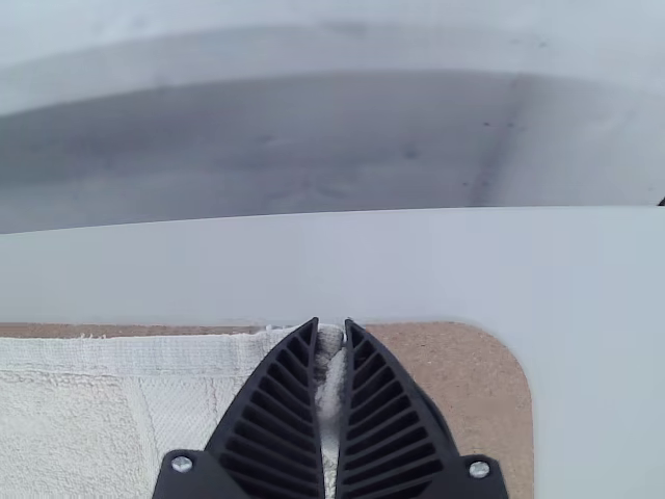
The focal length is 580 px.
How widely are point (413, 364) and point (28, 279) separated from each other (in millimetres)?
208

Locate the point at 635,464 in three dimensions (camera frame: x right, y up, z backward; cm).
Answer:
(14.5, -9.9, -22.8)

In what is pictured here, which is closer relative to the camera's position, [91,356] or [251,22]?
[91,356]

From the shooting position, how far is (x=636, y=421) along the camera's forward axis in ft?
0.776

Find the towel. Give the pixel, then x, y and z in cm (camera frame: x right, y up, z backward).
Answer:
(115, 406), at (-10.5, -6.8, -24.3)

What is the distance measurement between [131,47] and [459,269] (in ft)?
1.076

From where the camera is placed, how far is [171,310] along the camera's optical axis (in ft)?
0.867

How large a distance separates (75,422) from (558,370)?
0.767 feet

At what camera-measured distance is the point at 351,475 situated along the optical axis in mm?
103

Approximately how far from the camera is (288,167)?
576mm

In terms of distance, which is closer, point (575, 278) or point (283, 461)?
point (283, 461)

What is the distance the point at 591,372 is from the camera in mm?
247

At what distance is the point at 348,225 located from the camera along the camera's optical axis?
0.280 meters

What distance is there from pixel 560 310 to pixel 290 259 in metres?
0.134

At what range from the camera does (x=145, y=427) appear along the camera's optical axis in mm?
240

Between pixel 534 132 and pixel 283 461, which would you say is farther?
pixel 534 132

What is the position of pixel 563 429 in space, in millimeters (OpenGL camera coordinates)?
(104, -78, -238)

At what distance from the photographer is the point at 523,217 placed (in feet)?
0.917
